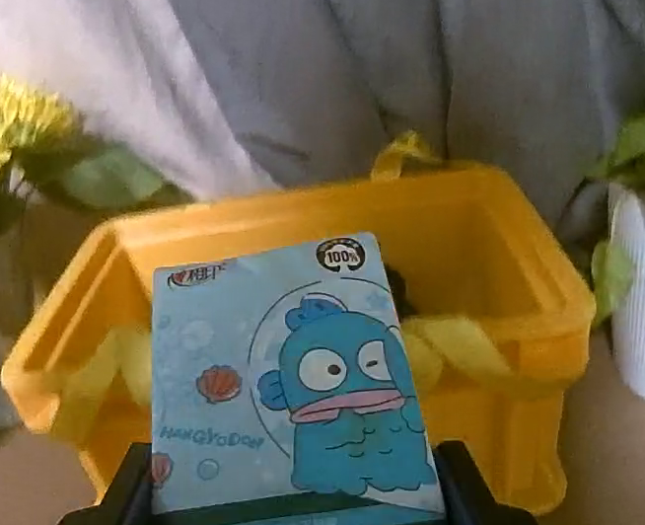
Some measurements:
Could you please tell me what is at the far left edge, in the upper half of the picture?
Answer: A yellow flower with green leaves
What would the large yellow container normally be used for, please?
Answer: Holding or carrying items
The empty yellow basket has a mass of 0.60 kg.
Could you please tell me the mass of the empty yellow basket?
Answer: The empty yellow basket has a mass of 0.60 kg.
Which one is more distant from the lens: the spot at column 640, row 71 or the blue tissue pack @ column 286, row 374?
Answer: the spot at column 640, row 71
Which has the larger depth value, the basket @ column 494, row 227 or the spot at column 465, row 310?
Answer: The spot at column 465, row 310 is deeper.
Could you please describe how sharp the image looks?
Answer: Slightly soft and grainy
